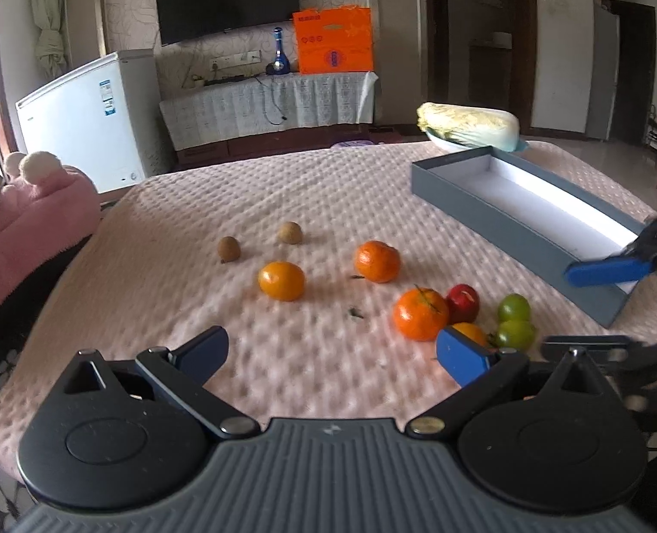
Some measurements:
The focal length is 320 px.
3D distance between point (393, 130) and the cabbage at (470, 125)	66 in
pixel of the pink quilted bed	(317, 191)
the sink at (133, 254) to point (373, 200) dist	no sink in view
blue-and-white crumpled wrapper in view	N
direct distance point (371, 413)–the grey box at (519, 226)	9 in
